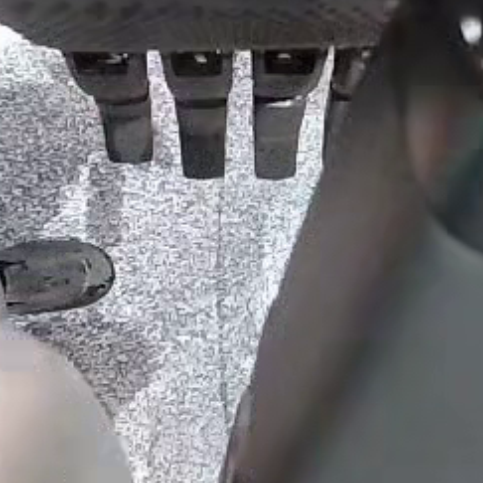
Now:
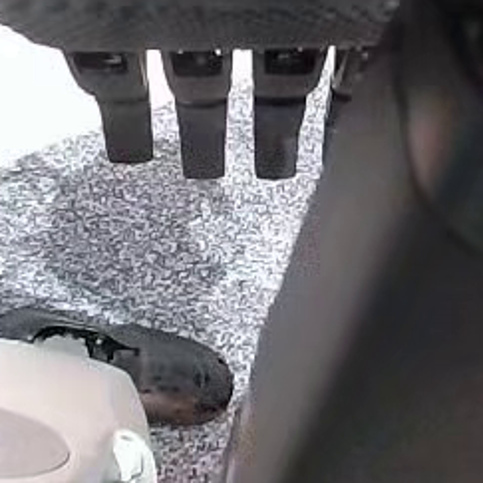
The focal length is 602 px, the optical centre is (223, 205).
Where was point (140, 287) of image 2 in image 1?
[16, 219]
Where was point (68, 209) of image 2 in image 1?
out of view
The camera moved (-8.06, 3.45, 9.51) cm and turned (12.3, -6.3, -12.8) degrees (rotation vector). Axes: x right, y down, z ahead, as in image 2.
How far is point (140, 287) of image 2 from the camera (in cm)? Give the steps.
Same point in image 1: (16, 219)
Lens distortion: small
Corrected for the turn = (16, 219) rotated by (-12.3, 6.3, 12.8) degrees = (72, 308)
Shift in x = 72 − 140 = -68 px
Pixels from centre = 72 − 223 = -151 px
Depth = (focal length × move right − pixels from centre × move ahead) ÷ shift = (602 × (-8.06) − (-151) × 9.51) ÷ (-68) = (-4852.12 − (-1436.01)) ÷ (-68) = -3416.11 ÷ (-68) = 50.2 cm
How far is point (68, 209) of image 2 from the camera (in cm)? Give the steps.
Same point in image 1: out of view, so can't triangulate
Estimated depth ≈ 50.5 cm
